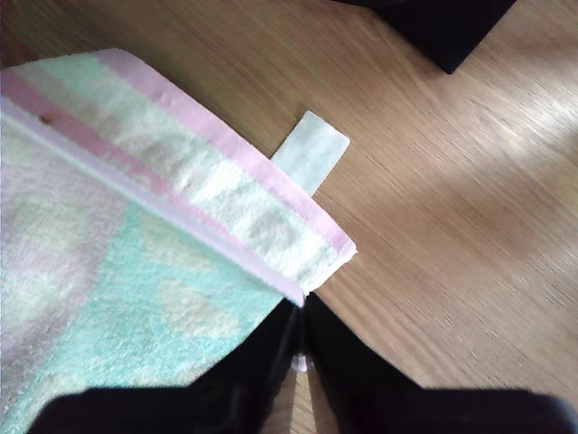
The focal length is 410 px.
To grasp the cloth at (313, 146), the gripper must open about 3 centimeters.
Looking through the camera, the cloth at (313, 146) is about 22 centimeters away.
